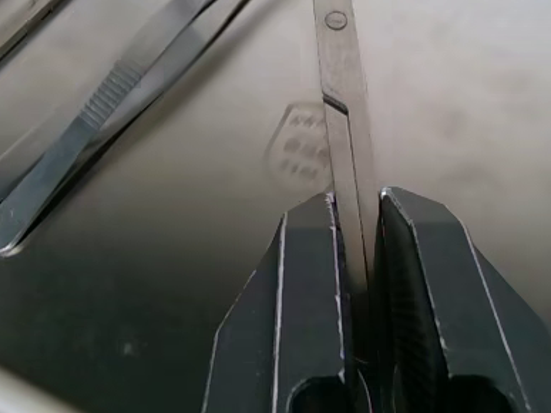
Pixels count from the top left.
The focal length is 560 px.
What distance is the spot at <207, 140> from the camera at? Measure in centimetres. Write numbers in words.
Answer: twelve centimetres
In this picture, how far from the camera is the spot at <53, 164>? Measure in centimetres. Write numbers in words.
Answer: twelve centimetres
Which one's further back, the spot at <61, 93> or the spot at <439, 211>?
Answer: the spot at <61, 93>
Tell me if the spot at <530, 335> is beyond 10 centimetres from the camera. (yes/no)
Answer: no
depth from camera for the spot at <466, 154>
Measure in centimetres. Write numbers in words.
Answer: eleven centimetres
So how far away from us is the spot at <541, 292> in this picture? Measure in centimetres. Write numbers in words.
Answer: nine centimetres
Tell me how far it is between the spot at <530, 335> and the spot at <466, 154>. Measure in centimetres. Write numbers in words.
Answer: five centimetres
